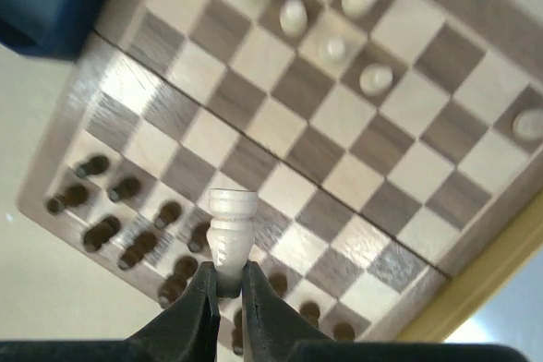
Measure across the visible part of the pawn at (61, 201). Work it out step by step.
Actual size: about 3.0 cm
Edges: (47, 209), (87, 189)
Size in the image = sqrt((87 - 47)^2 + (209 - 189)^2) = 45 px
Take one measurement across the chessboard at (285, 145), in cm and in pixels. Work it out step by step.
Actual size: about 30.2 cm
Edges: (64, 99), (517, 195)
Size in the image = sqrt((517 - 64)^2 + (195 - 99)^2) = 463 px
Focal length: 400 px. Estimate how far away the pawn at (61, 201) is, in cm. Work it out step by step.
Depth = focal length * actual size / size in the image = 400 * 3.0 / 45 = 26.7 cm
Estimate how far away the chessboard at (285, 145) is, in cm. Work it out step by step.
Depth = focal length * actual size / size in the image = 400 * 30.2 / 463 = 26.1 cm
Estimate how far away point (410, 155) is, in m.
0.251
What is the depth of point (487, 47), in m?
0.228
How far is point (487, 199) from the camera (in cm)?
25.3
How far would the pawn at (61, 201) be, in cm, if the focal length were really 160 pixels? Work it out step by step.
Depth = focal length * actual size / size in the image = 160 * 3.0 / 45 = 10.7 cm
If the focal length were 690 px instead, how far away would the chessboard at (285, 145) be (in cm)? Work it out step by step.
Depth = focal length * actual size / size in the image = 690 * 30.2 / 463 = 45.0 cm
